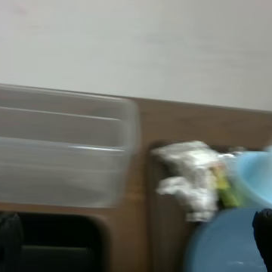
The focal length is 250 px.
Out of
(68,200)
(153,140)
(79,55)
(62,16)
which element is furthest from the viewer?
(79,55)

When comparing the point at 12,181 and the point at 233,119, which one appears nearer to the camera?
the point at 12,181

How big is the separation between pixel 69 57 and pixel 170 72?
0.779 feet

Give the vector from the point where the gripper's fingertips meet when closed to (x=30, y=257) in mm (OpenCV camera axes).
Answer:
(-104, 86, 146)

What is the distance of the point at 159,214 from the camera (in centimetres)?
30.5

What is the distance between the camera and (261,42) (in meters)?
0.561

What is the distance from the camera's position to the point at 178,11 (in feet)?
1.703

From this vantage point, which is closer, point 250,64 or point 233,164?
point 233,164

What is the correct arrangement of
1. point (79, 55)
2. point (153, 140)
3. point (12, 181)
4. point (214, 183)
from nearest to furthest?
point (12, 181), point (214, 183), point (153, 140), point (79, 55)

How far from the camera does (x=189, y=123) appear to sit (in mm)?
542

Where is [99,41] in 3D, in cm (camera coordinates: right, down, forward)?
(-8.1, -20.8, 54.2)

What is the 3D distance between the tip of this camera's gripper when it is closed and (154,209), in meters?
0.226

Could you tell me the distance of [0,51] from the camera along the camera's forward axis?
1.777 feet

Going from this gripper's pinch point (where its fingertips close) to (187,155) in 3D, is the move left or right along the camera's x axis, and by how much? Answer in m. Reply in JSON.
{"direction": "right", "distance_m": 0.071}

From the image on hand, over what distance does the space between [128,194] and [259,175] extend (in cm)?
17.3

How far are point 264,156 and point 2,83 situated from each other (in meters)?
0.569

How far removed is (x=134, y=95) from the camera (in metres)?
0.614

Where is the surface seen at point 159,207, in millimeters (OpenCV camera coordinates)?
(31, 92, 317)

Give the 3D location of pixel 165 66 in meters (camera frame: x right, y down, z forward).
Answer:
(0.070, -0.164, 0.579)

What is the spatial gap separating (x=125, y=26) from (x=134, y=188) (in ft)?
1.184

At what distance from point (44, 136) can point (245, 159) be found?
300 mm

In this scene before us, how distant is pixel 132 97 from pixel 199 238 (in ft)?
1.401

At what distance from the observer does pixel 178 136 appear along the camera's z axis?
48.8cm

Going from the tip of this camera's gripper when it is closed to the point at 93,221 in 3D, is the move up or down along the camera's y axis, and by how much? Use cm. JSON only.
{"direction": "down", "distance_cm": 5.1}

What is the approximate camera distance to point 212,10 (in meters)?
0.522

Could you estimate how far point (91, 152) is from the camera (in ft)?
0.808

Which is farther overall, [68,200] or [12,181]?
[68,200]
